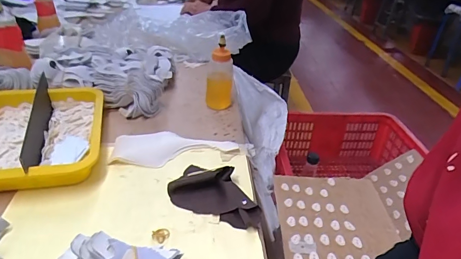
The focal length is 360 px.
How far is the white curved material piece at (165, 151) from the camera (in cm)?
59.5
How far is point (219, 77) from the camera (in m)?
0.68
